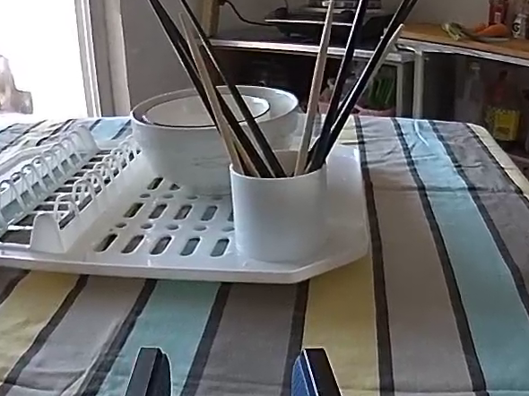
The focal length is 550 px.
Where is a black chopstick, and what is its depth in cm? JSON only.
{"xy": [253, 158], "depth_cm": 39.1}
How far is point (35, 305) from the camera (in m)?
0.362
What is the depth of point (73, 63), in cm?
166.2
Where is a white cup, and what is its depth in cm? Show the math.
Position in the image: (282, 214)
Opposite edges: (233, 217), (326, 214)
Size in the image = sqrt((326 - 233)^2 + (217 - 214)^2) = 93 px
Actual size: about 6.4 cm
Depth = focal length * actual size / size in the image = 550 * 6.4 / 93 = 37.8 cm
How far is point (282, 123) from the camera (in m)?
0.468
